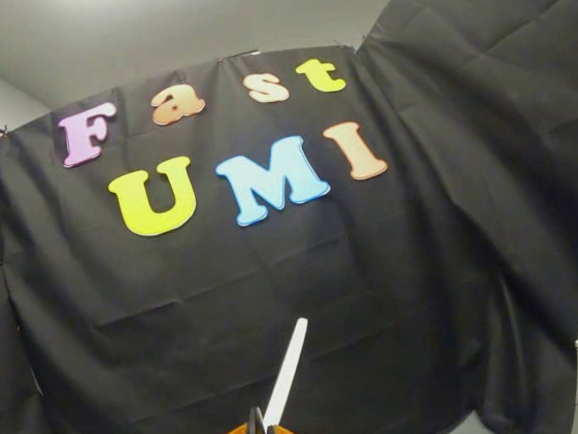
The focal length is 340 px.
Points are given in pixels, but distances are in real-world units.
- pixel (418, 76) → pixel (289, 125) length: 55.6 cm
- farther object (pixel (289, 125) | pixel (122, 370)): pixel (289, 125)
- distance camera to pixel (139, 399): 76.3 cm
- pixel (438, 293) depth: 108.0 cm
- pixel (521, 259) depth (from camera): 84.3 cm
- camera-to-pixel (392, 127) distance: 121.5 cm
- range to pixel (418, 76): 113.3 cm
